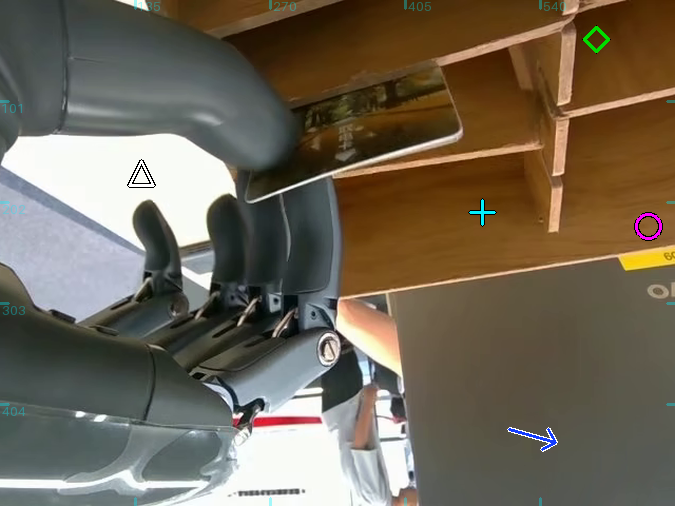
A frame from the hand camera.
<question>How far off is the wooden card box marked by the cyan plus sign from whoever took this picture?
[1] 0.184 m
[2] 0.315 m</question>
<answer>1</answer>
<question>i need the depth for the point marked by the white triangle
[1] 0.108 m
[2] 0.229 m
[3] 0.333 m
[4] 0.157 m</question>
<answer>3</answer>
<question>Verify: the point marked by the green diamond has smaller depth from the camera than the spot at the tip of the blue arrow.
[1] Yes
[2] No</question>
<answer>1</answer>
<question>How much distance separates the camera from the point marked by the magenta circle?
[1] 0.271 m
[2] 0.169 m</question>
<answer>2</answer>
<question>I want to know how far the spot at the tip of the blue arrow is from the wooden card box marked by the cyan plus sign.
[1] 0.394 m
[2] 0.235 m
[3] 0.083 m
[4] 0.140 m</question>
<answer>4</answer>
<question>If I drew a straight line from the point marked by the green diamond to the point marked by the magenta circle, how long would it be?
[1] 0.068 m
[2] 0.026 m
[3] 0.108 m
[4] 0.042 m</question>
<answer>1</answer>
